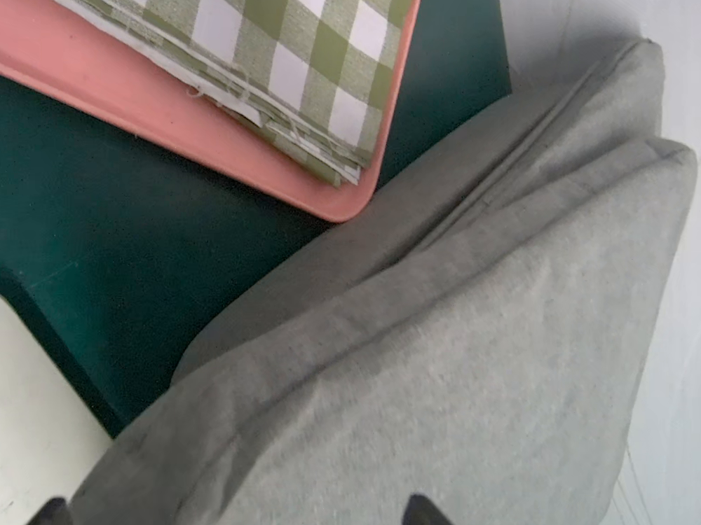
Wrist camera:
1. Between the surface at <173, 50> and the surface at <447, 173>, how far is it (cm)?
16.5 centimetres
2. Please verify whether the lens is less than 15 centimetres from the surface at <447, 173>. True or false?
false
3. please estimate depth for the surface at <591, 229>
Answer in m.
0.244 metres
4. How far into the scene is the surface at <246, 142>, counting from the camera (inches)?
9.1 inches
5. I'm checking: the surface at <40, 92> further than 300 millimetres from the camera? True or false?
false
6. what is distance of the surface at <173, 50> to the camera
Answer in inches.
7.6 inches
